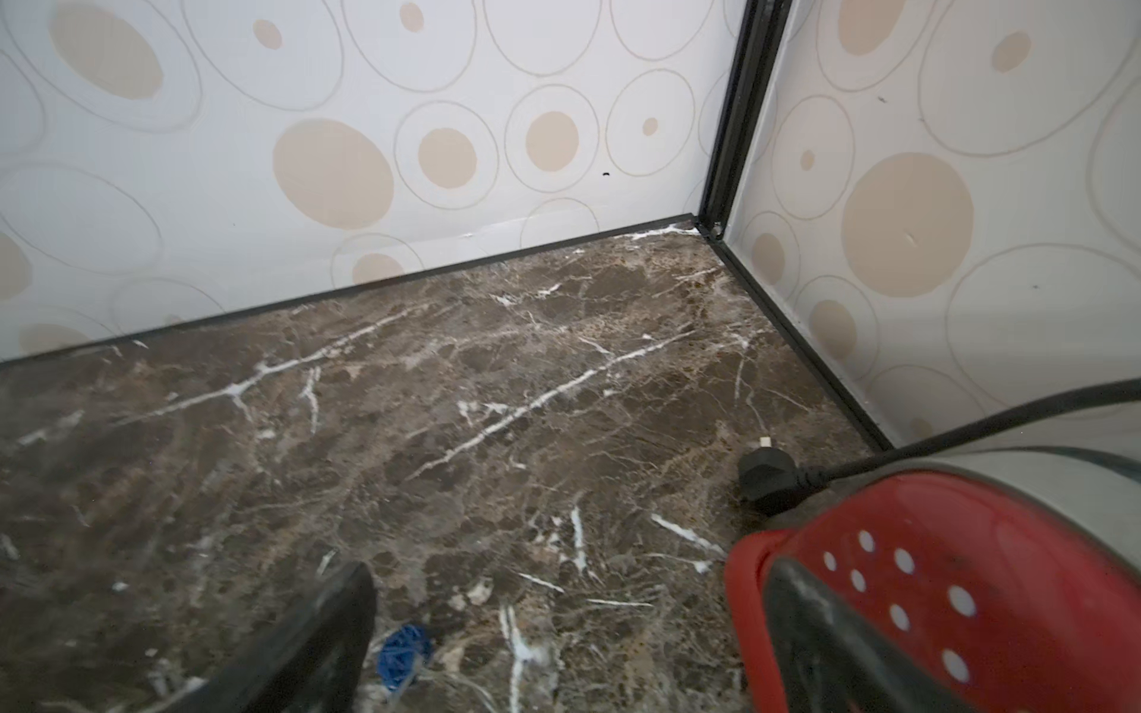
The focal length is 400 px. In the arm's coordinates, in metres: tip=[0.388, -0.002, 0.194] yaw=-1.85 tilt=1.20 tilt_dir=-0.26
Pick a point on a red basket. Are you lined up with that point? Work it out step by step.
Red basket: pixel (927, 586)
Where the gripper would land if lowered straight down: (584, 673)
Error right in the picture ≈ 0.101 m
Error up in the picture ≈ 0.005 m
Picture right, in the arm's axes = (cos(yaw), sin(yaw)) = (cos(-1.85), sin(-1.85)) = (-0.276, -0.961)
Picture up, in the arm's axes = (-sin(yaw), cos(yaw)) = (0.961, -0.276)
Move = error right × picture right + error up × picture up = 0.101 × (-0.276, -0.961) + 0.005 × (0.961, -0.276) = (-0.023, -0.098) m
New position = tip + move = (0.388, -0.002) + (-0.023, -0.098) = (0.365, -0.100) m
Length of the move = √((-0.023)² + (-0.098)²) = 0.101 m
Lined up (within 0.02 m)? 0.101 ≥ 0.02, so no
